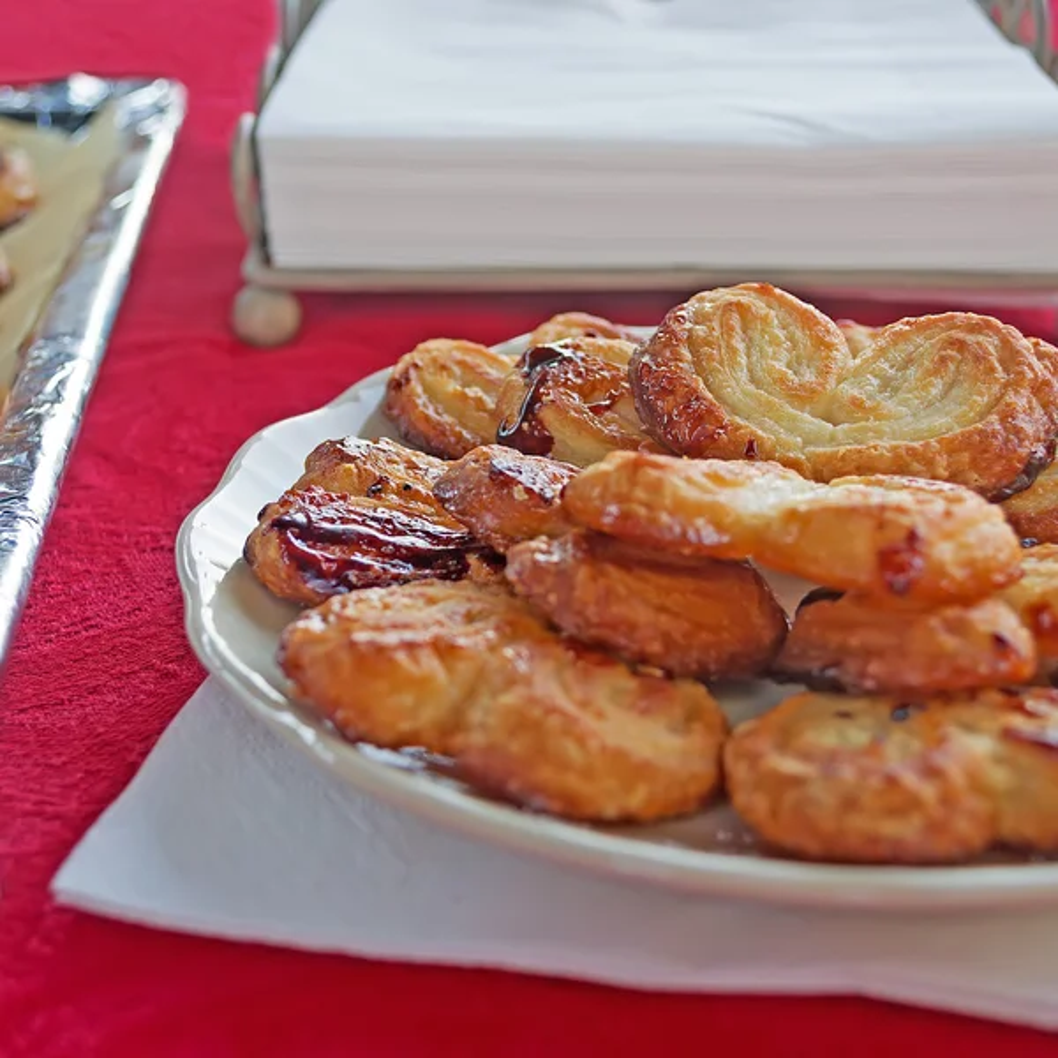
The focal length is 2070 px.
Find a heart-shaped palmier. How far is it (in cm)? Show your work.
Location: (849, 390)
Opposite edges: (630, 369), (1053, 415)
Apparent size = √((1053 − 630)² + (415 − 369)²) = 425 px
Physical size ≈ 8.3 cm
Distance from the camera = focal length × physical size ÷ apparent size = 2070 × 8.3 ÷ 425 = 40.4 cm
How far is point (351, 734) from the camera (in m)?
0.345
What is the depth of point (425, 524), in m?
0.401
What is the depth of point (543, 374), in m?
0.431
